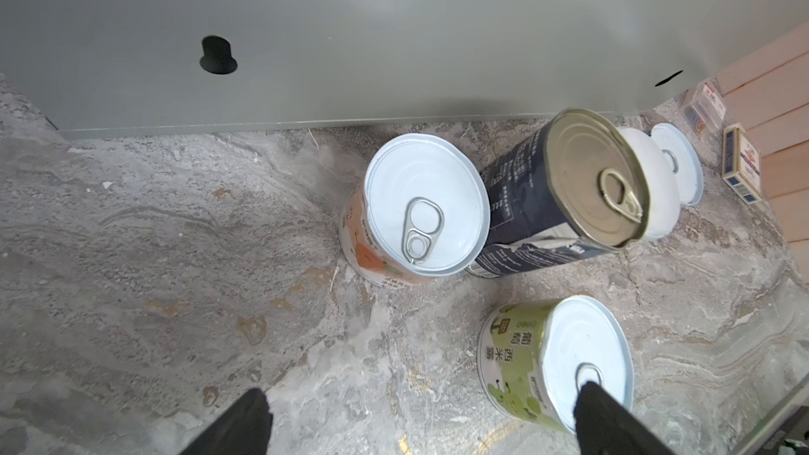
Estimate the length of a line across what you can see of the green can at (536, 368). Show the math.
Physical size ~ 9.6 cm
Endpoints: (479, 377), (630, 356)
Size in the image = sqrt((630 - 479)**2 + (377 - 356)**2) = 152 px
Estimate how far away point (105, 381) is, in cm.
15.4
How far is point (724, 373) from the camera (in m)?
0.351
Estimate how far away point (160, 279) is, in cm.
17.3
